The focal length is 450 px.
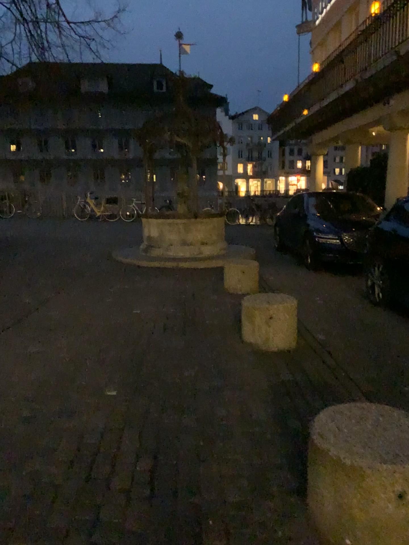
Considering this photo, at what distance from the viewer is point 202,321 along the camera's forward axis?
4.62m

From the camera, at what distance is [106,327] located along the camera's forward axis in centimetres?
435

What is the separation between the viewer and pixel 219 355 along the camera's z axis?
368 centimetres

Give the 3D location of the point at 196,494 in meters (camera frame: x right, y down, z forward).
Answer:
(-0.03, 0.99, 1.97)

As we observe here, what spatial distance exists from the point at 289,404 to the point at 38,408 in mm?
1535

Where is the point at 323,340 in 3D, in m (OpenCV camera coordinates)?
(1.09, 0.67, 4.10)

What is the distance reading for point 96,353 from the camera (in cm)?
368

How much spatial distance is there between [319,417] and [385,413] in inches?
10.9

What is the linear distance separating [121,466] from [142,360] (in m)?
1.41

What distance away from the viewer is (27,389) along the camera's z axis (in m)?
3.00

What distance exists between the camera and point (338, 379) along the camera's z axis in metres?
3.22

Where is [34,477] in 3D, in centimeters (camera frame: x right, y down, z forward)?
(-78, 97, 207)

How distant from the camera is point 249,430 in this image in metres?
2.51

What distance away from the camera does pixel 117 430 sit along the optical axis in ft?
8.16

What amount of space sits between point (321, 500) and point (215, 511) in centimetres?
47

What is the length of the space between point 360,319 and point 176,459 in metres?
3.15

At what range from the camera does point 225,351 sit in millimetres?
3789
